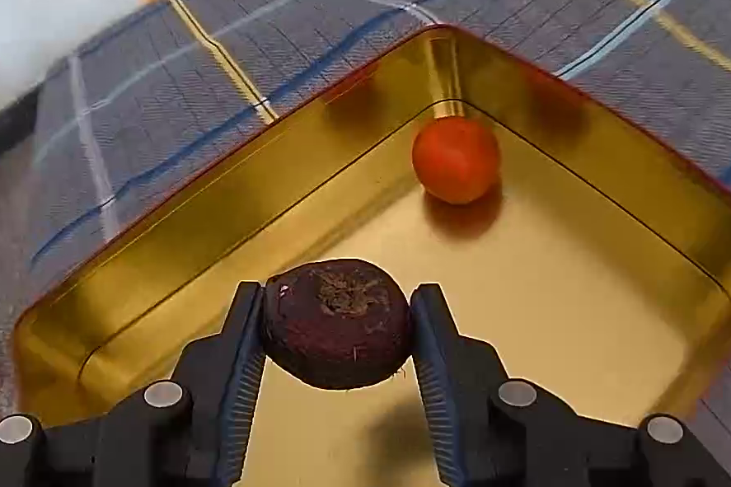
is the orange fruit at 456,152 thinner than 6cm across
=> Yes.
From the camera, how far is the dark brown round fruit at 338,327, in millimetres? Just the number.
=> 102
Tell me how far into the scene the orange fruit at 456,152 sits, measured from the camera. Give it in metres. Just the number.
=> 0.199
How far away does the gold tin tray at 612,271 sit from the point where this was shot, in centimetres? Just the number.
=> 17.2
